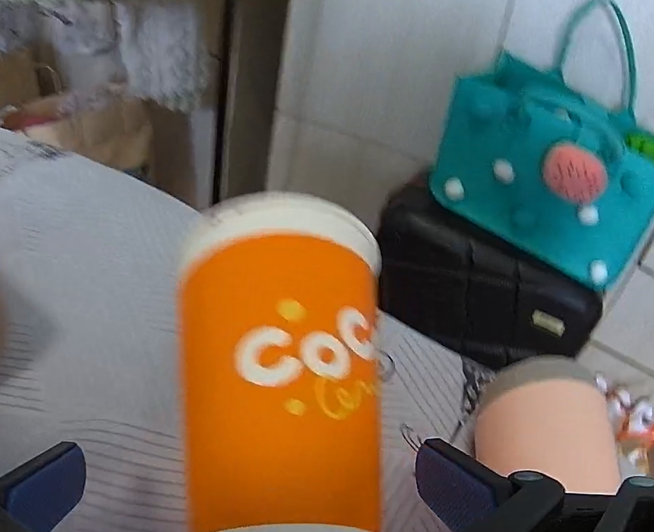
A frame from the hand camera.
1. Estimate the distance between the camera and the surface at <519, 528>. Measure in cm.
The surface at <519, 528> has a depth from the camera of 7.1 centimeters.
2. Tell me the distance between the camera and the surface at <197, 236>. Measure in cm.
In camera coordinates, the surface at <197, 236> has a depth of 21.1 centimeters.
3. Given 27 centimeters, is the surface at <305, 380> nearer the camera than that?
Yes
4. Estimate depth: the surface at <188, 43>. Measure in cm.
The camera is separated from the surface at <188, 43> by 93.8 centimeters.
5. I need to know: is the surface at <192, 143> nearer the camera than the surface at <410, 530> is?
No
6. Tell me if the surface at <229, 265> is beyond 43 centimeters from the camera.
No
7. Kindly provide the distance between the surface at <197, 236> and the surface at <410, 530>. Measure in cm.
A straight line from the surface at <197, 236> to the surface at <410, 530> would be 14.9 centimeters long.
